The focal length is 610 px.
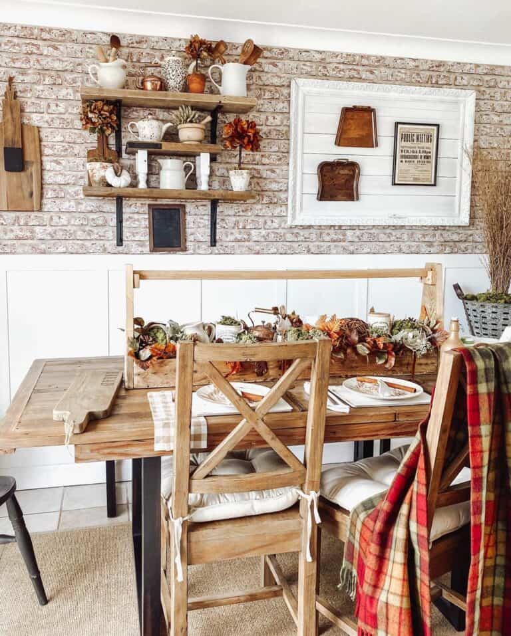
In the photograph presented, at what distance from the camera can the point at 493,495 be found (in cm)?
142

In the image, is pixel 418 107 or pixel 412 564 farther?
pixel 418 107

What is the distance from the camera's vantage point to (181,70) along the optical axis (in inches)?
115

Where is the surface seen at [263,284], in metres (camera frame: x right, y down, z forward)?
(0.04, -0.18, 3.26)

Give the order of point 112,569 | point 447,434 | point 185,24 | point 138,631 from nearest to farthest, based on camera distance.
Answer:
point 447,434, point 138,631, point 112,569, point 185,24

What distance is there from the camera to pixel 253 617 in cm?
206

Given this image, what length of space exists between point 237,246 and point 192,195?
41cm

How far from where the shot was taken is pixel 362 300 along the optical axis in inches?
133

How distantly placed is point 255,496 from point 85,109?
2.06 m

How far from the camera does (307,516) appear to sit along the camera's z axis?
1.67 meters

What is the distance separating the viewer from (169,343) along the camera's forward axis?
2039 millimetres

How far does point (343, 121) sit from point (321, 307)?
101cm

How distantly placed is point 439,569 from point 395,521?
214mm

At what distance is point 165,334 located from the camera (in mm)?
2057

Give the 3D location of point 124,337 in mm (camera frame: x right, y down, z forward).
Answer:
(-676, 99, 3131)

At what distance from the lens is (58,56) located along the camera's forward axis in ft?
9.50

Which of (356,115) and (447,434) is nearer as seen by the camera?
(447,434)

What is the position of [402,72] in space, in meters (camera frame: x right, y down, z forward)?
(0.80, -1.35, 3.33)

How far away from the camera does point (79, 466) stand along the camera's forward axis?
3160 millimetres

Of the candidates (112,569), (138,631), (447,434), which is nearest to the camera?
(447,434)

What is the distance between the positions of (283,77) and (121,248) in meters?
1.23

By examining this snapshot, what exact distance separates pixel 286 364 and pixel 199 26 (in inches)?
73.3

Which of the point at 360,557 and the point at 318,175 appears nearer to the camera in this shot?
the point at 360,557
